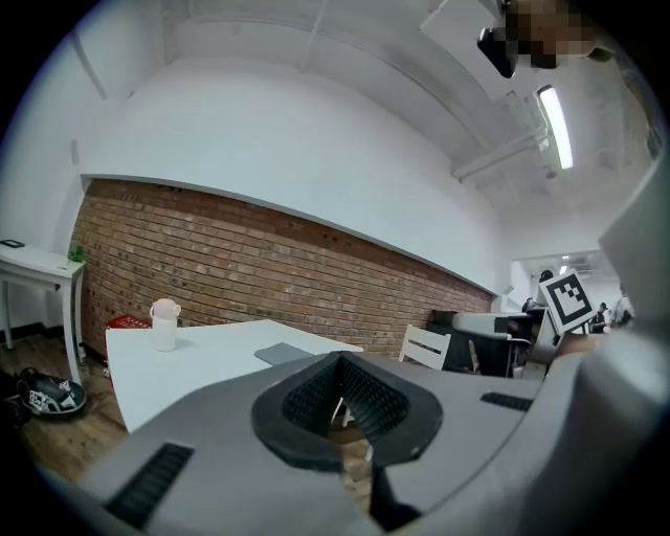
Q: Does the point near x=284, y=353 fall at a range of less than 0.21m from the camera?
A: No.
Q: depth from camera for the surface at x=330, y=135
(Unit: m) Reply in plain English.
A: Somewhere near 1.008m.
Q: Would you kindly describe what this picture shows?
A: A wide-angle view over a gripper shows a room with white tables, a wall that is part brick and part white, a white chair, and a black-and-white square marker on the right.
Q: What depth would a depth sensor at the camera report for the surface at x=359, y=191 (m)? Reply in plain English.
A: 1.065m or so.
Q: What distance separates the surface at x=453, y=179 from the camera (m)? Reply in plain English.
A: Roughly 1.628m.
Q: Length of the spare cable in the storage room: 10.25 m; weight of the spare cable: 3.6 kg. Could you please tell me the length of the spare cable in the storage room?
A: 10.25 m
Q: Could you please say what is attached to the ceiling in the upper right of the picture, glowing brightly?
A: It is a long, bright ceiling light.
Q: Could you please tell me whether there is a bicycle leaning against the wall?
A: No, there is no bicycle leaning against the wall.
